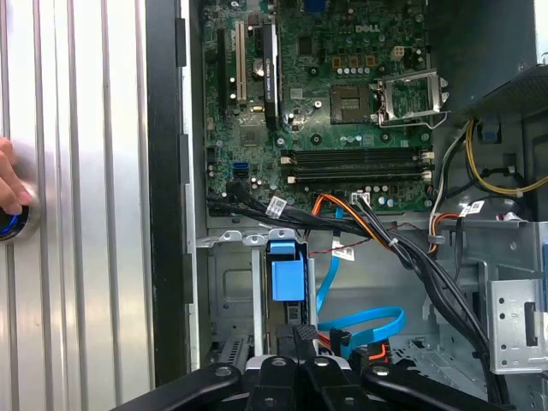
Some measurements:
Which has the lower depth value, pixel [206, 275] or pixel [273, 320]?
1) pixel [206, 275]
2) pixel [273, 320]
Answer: 2
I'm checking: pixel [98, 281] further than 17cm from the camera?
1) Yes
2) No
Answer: 1
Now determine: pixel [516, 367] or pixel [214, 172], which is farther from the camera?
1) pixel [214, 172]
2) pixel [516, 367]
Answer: 1
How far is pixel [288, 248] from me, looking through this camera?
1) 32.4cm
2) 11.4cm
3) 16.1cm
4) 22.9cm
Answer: 4
